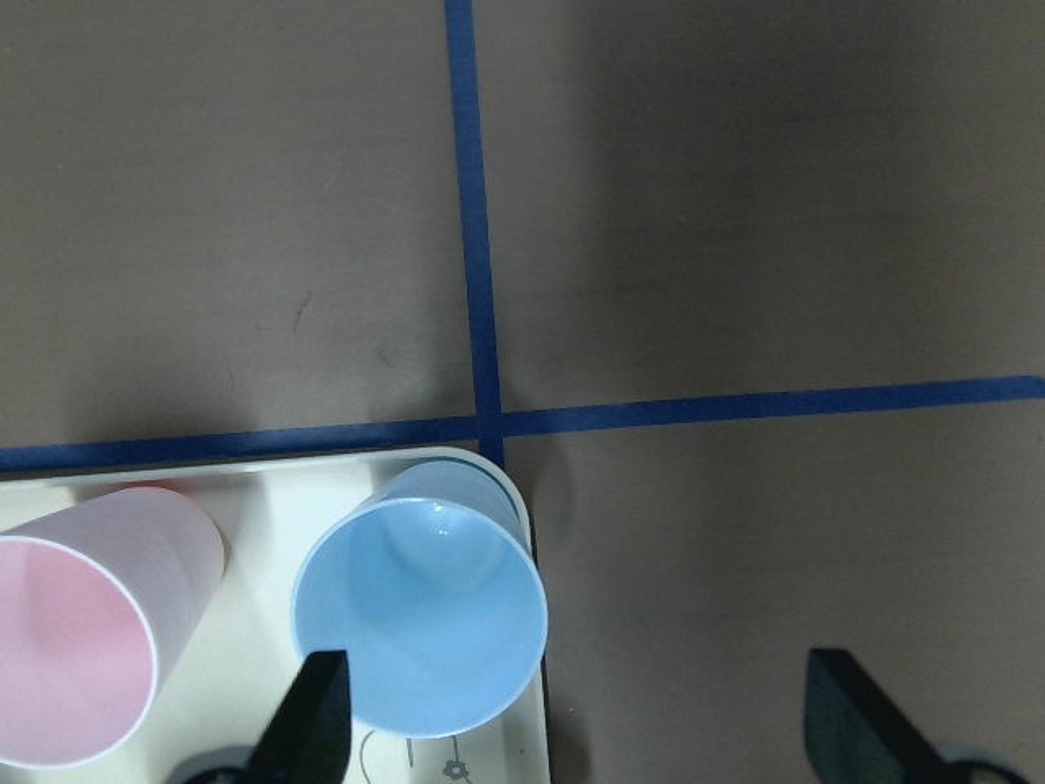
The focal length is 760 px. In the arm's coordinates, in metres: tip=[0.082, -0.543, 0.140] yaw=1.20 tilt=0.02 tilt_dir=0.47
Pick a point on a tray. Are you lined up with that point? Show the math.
Tray: at (270, 507)
Spot straight below the gripper: (553, 490)
Error right in the image ≈ -0.114 m
Error up in the image ≈ -0.004 m
Image right, in the arm's axes = (cos(yaw), sin(yaw)) = (cos(1.20), sin(1.20)) = (0.362, 0.932)
Image up, in the arm's axes = (-sin(yaw), cos(yaw)) = (-0.932, 0.362)
Move = error right · image right + error up · image up = -0.114 · (0.362, 0.932) + (-0.004) · (-0.932, 0.362) = (-0.038, -0.108) m
New position = tip + move = (0.082, -0.543) + (-0.038, -0.108) = (0.044, -0.651) m
Length of the move = √((-0.038)² + (-0.108)²) = 0.114 m
Lined up (within 0.02 m)? 0.114 ≥ 0.02, so no
